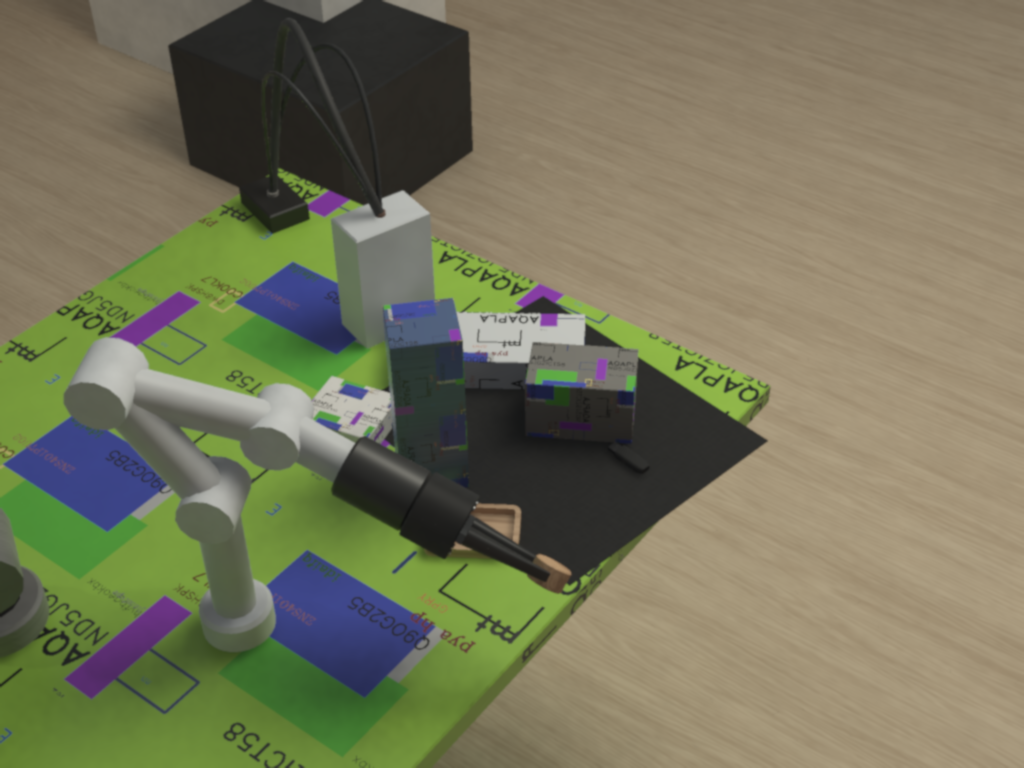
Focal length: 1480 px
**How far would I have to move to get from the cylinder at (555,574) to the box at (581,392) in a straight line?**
about 0.32 m

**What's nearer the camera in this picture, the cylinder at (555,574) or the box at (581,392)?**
the cylinder

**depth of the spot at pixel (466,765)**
about 2.07 m

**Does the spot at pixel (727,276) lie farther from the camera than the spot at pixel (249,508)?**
yes

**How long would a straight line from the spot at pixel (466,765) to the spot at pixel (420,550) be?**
about 0.67 m

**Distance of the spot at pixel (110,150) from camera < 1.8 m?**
no

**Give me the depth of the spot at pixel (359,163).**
about 1.64 m

